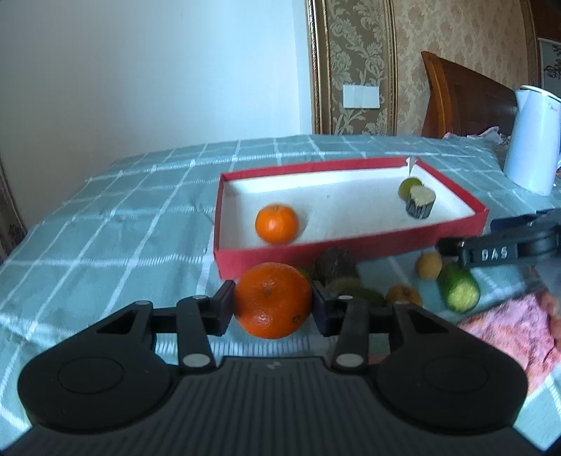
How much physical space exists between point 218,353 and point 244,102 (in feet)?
2.757

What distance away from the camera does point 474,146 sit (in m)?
0.627

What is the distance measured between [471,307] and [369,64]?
0.952 meters

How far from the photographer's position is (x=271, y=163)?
491 mm

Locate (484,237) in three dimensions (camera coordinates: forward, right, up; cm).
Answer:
(15.2, 16.1, -1.2)

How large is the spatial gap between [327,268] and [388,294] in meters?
0.050

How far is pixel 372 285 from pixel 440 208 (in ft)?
0.622

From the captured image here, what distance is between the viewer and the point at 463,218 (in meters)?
0.223

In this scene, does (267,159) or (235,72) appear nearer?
(267,159)

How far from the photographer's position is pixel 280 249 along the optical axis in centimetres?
20.7

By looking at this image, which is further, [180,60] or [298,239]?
[180,60]

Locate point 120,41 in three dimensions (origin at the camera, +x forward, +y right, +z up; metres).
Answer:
(0.590, -0.501, 0.586)

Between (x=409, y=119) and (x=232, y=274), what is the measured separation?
117.8 cm

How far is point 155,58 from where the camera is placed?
66.4 centimetres

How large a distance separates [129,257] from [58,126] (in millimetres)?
788

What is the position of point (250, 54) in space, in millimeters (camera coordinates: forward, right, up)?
(759, -77, 567)

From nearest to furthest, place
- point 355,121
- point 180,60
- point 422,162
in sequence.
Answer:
point 422,162 < point 180,60 < point 355,121

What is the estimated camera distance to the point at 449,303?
16.5 centimetres

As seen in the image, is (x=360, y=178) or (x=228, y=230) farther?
(x=360, y=178)

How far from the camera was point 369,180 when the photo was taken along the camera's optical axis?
38.0 cm

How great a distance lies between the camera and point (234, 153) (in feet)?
1.858

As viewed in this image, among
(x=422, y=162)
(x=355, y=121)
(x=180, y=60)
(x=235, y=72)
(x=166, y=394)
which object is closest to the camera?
(x=166, y=394)

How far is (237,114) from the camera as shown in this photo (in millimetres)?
844
